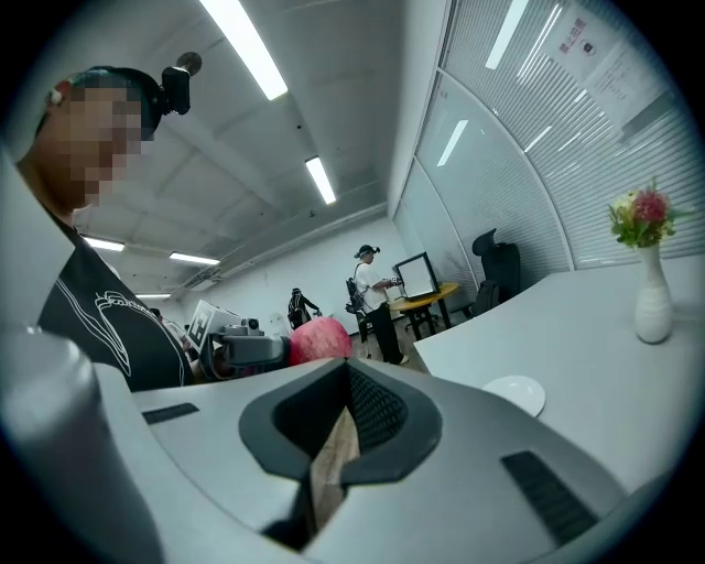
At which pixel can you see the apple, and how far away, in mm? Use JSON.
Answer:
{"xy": [321, 339], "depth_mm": 160}

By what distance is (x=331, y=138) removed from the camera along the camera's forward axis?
98.64 inches

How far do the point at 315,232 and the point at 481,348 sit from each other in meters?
3.966

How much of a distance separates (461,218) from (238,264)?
5.064 metres

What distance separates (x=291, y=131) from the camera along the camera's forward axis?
7.014 feet

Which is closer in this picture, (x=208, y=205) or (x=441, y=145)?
(x=441, y=145)

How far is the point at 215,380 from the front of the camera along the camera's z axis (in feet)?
0.538

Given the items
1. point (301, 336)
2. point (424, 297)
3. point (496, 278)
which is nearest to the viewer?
point (301, 336)

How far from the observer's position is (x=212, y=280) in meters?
4.259

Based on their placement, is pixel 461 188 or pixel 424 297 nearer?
pixel 461 188

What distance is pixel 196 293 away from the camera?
15.756ft

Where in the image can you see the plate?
(516, 393)

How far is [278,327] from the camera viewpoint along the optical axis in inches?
167.23

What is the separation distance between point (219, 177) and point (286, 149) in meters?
1.363

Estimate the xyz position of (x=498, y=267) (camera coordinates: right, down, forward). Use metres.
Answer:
(1.133, -0.080, 1.037)

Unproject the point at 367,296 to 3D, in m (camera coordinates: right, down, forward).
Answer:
(0.204, 0.248, 2.110)

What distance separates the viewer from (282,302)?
4.400m

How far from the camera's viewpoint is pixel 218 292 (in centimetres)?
468.2

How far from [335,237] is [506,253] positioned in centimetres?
388.2
